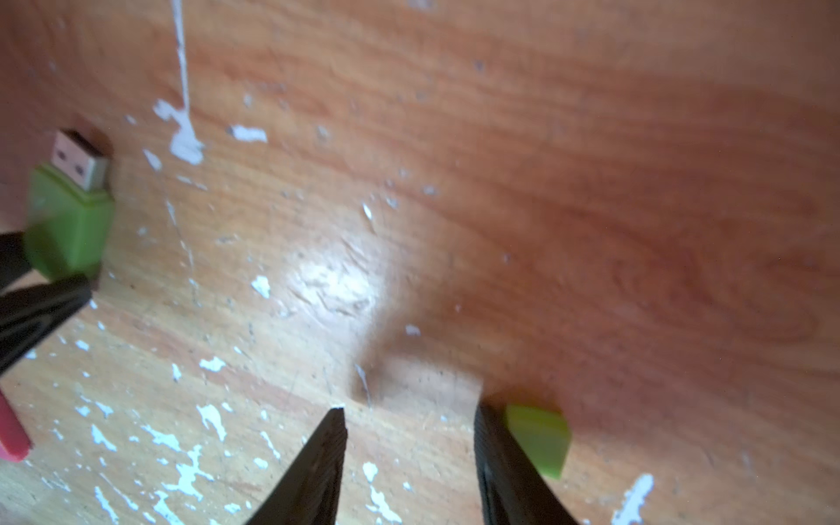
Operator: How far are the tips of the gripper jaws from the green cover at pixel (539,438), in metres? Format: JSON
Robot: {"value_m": 0.038}
